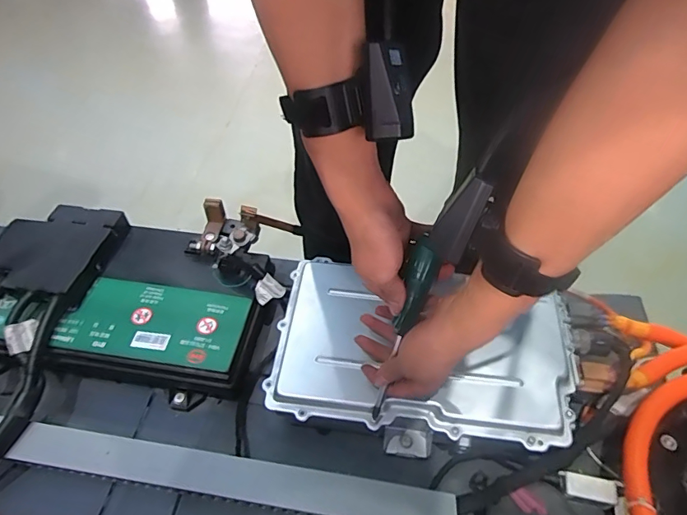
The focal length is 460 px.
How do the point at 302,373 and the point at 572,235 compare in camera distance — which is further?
the point at 302,373

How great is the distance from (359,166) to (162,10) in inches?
97.26

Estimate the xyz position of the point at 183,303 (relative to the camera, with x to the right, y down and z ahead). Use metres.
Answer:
(-0.199, 0.057, 0.570)

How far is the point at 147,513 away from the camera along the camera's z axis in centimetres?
48.4

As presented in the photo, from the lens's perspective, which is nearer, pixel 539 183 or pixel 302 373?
pixel 539 183

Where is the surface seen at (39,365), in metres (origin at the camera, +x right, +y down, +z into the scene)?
(-0.353, 0.125, 0.534)

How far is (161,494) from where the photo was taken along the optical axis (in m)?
0.492

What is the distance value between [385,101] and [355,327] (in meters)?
0.271

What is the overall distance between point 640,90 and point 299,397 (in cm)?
39.5

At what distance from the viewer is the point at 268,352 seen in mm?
590

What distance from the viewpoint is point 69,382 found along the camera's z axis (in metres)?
0.579

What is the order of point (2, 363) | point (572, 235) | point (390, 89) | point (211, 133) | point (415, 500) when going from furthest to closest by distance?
1. point (211, 133)
2. point (2, 363)
3. point (415, 500)
4. point (390, 89)
5. point (572, 235)

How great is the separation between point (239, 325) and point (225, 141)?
88.6 cm

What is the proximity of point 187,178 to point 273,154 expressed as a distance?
248 millimetres

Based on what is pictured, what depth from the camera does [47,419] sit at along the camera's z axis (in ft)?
1.782

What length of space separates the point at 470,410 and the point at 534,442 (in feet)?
0.227

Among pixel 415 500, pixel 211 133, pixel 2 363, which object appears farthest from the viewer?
pixel 211 133

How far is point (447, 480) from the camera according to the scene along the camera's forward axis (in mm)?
499

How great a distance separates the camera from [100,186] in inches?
71.39

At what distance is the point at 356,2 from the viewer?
0.336 m

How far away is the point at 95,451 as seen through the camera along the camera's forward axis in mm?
483

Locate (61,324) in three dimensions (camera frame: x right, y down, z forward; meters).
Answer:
(-0.333, 0.079, 0.544)

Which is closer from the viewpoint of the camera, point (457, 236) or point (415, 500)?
point (457, 236)
